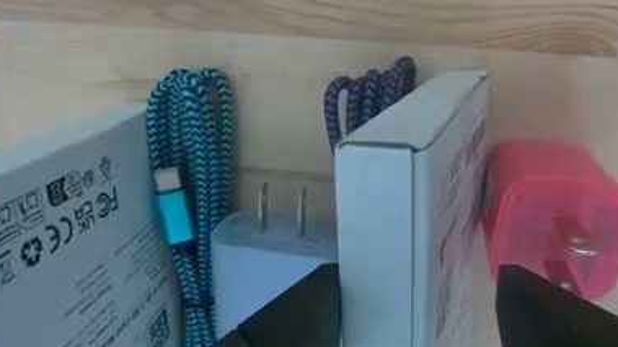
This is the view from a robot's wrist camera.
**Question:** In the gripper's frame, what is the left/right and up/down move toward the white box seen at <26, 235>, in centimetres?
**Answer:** Left by 8.8 cm; up by 0.5 cm.

